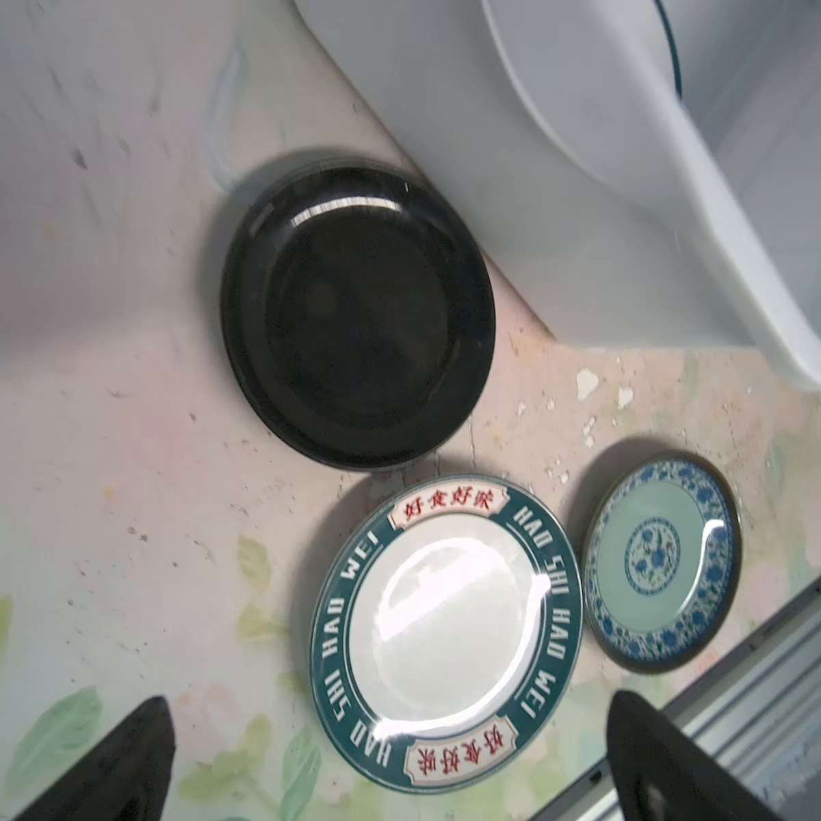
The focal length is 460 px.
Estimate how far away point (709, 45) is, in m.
0.32
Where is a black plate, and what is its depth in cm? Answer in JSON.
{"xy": [357, 286], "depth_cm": 24.7}
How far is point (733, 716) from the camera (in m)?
0.39
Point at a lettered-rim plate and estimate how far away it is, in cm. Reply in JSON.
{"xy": [412, 762], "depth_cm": 27.6}
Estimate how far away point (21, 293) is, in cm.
20.8
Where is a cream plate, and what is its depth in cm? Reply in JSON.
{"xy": [448, 625], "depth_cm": 28.7}
